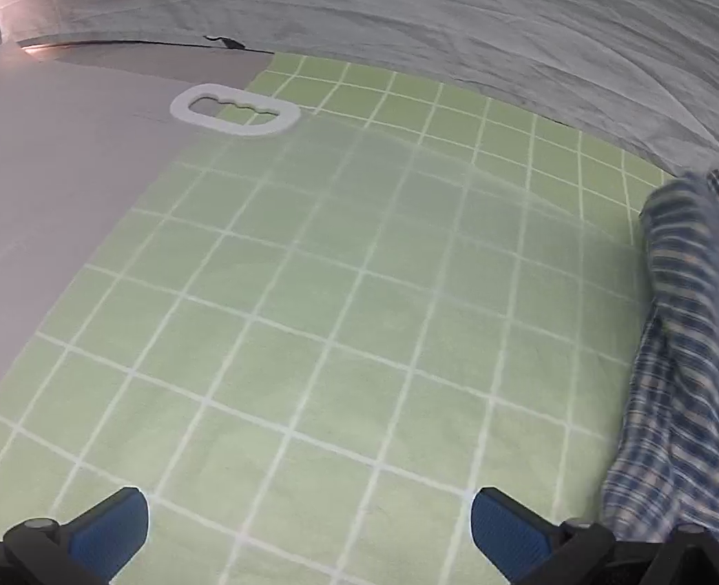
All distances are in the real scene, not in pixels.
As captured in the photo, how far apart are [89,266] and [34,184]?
4.05 inches

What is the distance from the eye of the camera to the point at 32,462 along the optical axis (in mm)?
174

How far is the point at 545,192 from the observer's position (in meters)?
0.315

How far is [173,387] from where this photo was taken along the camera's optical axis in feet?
0.671

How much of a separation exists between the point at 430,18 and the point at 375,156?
0.519 feet

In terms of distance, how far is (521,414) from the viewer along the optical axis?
0.213 m

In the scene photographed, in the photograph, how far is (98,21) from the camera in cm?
42.6

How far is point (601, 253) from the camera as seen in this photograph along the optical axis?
28.6 cm

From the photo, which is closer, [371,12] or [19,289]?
[19,289]

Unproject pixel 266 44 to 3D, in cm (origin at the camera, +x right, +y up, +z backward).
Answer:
(-7.6, 22.3, -41.4)

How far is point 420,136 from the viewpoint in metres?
0.340

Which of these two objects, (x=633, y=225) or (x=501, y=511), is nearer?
(x=501, y=511)

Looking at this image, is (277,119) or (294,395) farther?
(277,119)

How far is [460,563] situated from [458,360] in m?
0.090

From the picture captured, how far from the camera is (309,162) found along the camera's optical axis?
308mm

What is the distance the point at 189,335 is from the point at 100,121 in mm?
218

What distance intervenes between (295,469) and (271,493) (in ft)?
0.044

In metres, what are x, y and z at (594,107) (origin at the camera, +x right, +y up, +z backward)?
(0.190, 0.155, -0.368)

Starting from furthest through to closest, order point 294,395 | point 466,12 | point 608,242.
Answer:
point 466,12, point 608,242, point 294,395

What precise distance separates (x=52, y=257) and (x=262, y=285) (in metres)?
0.122

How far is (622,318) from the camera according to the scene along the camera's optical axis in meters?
0.255

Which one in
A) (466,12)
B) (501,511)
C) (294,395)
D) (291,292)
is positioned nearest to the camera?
(501,511)

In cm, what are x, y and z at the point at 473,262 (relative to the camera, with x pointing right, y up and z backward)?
(6.0, 1.7, -26.7)
